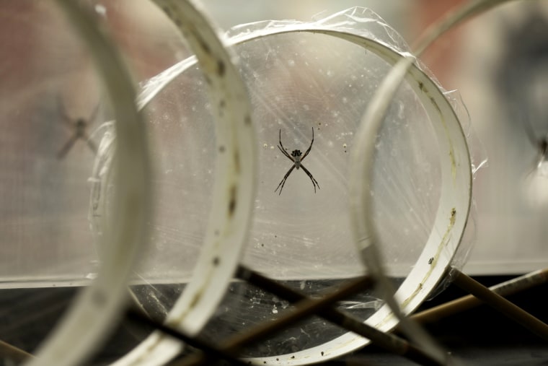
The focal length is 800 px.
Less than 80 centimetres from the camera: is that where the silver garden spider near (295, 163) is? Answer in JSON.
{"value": true}
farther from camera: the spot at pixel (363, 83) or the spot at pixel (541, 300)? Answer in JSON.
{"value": "spot at pixel (541, 300)"}
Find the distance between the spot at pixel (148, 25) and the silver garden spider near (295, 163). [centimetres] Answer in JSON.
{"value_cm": 12.4}
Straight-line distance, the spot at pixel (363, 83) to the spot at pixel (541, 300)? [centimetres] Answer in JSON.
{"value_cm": 21.6}
